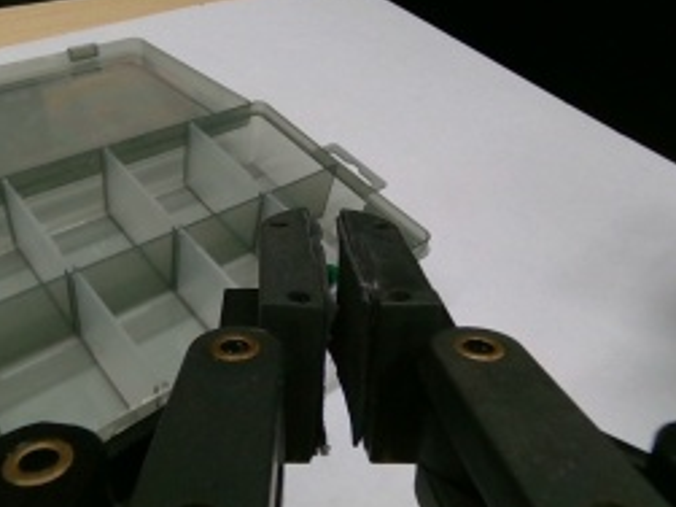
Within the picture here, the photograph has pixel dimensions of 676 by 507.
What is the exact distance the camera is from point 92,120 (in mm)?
338

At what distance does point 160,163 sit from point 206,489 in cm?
28.3

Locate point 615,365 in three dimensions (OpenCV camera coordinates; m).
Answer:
(0.140, 0.057, 0.307)

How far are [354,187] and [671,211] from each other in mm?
253

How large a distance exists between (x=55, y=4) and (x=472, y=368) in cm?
53.2

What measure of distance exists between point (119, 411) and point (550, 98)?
43.7 centimetres

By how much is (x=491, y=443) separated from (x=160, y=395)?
15.0 cm

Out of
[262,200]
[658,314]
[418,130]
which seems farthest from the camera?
[418,130]

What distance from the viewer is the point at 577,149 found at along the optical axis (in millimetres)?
457

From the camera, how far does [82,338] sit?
239mm

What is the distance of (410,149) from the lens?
40.4 centimetres

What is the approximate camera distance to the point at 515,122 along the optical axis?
46.7cm

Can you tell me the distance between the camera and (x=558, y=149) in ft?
1.47

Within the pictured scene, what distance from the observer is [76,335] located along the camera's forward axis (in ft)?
0.79

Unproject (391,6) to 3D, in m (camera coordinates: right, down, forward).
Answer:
(0.052, -0.241, 0.581)

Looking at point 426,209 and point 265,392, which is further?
point 426,209

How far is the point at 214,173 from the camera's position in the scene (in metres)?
0.30

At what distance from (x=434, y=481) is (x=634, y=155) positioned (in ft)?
1.51

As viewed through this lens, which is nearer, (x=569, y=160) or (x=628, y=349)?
(x=628, y=349)

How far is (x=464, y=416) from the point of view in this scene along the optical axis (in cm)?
6.4

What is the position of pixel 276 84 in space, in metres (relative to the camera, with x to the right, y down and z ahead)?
(-0.046, -0.122, 0.425)

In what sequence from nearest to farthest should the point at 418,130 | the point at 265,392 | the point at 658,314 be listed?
the point at 265,392 → the point at 658,314 → the point at 418,130

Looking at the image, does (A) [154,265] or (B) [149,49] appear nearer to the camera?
(A) [154,265]
